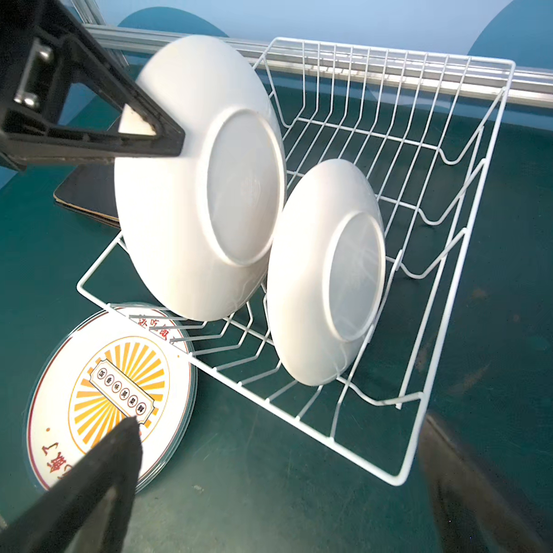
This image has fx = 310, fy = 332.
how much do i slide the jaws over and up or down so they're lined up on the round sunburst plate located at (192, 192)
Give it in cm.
4.5 cm left, 3.5 cm up
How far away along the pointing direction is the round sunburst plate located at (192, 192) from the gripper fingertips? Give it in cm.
approximately 11.9 cm
